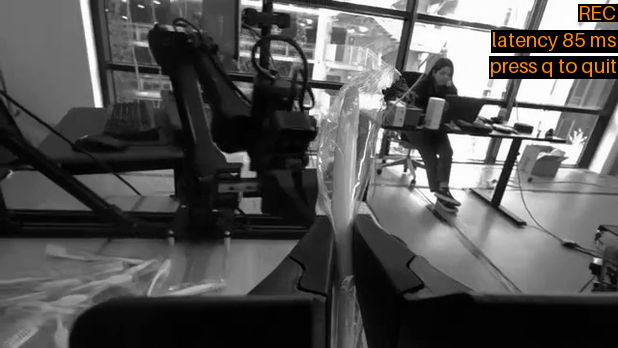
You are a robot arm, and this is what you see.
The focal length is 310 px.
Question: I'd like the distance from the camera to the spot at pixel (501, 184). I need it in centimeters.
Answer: 298cm

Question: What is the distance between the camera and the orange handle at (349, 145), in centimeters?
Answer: 11cm

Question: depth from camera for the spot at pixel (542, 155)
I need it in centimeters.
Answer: 381cm

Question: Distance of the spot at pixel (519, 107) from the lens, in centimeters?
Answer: 385cm

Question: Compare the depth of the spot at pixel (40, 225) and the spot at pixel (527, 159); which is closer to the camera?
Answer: the spot at pixel (40, 225)

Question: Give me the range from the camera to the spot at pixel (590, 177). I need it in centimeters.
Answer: 425cm

